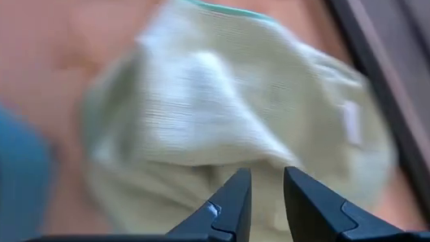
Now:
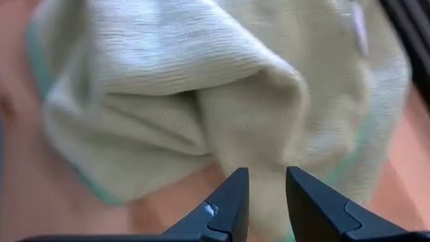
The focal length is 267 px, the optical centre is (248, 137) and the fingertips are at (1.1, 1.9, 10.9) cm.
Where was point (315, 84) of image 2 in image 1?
[310, 163]
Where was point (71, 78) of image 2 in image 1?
[114, 140]
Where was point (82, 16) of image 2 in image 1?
[130, 94]
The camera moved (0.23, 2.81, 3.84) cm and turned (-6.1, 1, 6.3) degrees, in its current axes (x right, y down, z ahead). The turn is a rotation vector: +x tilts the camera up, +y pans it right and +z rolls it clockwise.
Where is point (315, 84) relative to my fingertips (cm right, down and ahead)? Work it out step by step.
In image 1: (310, 163)
Lens distortion: small
With the camera's turn undone = (310, 163) rotated by (6.1, -1, -6.3) degrees = (306, 128)
Disparity in y = 128 − 84 = 44 px
Pixels from centre = 128 − 137 = -9 px
Depth = (focal length × move down − pixels from centre × move ahead) / disparity = (267 × 2.81 − (-9) × 3.84) / 44 = (750.27 − (-34.56)) / 44 = 784.83 / 44 = 17.8 cm
Right of the camera = (x − centre x) × depth / focal length = (315 − 248) × 17.8 / 267 = 4.5 cm
Down from the camera = (y − centre y) × depth / focal length = (84 − 137) × 17.8 / 267 = -3.5 cm
Offset = (right, down, depth) − fingertips = (4.5, -3.5, 17.8) − (1.1, 1.9, 10.9) = (3.4, -5.4, 6.9) cm
Between the fingers? no
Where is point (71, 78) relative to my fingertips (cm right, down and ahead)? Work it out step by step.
In image 1: (114, 140)
Lens distortion: small
With the camera's turn undone = (114, 140) rotated by (6.1, -1, -6.3) degrees = (107, 127)
Disparity in y = 127 − 78 = 49 px
Pixels from centre = 127 − 137 = -10 px
Depth = (focal length × move down − pixels from centre × move ahead) / disparity = (267 × 2.81 − (-10) × 3.84) / 49 = (750.27 − (-38.4)) / 49 = 788.67 / 49 = 16.1 cm
Right of the camera ≈ -10.9 cm
Down from the camera ≈ -3.6 cm
Offset = (right, down, depth) − fingertips = (-10.9, -3.6, 16.1) − (1.1, 1.9, 10.9) = (-12.0, -5.5, 5.2) cm
Between the fingers? no
